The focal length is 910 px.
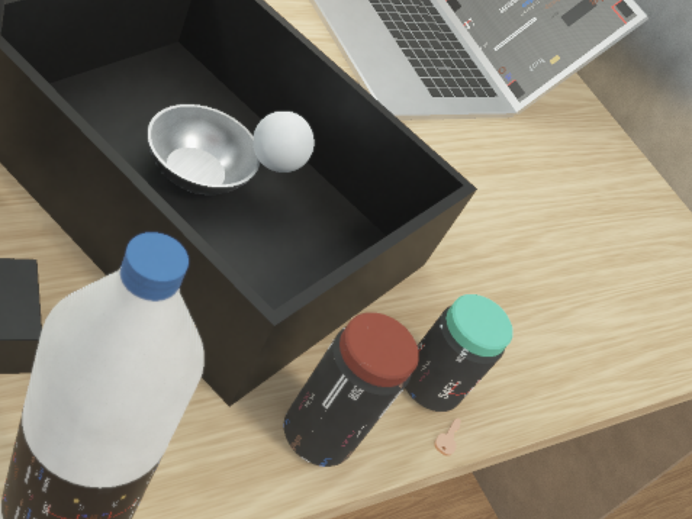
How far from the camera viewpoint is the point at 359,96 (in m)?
0.92

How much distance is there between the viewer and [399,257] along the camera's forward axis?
2.767 ft

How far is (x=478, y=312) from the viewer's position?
2.600 ft

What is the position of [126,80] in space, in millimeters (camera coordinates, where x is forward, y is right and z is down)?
(973, -237, -194)

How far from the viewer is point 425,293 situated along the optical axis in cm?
94.2

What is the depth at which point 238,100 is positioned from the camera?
1023mm

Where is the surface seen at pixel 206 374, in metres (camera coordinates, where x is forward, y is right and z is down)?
(0.764, -0.118, 0.098)

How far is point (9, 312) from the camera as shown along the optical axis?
0.68 meters

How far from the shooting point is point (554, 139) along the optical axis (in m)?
1.23

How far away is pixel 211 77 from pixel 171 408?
63.2cm

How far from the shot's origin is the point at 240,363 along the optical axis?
28.63 inches

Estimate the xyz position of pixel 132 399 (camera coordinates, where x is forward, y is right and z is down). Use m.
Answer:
(0.453, -0.108, 0.071)

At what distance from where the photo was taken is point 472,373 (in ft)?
2.60

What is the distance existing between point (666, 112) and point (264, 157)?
64.1cm
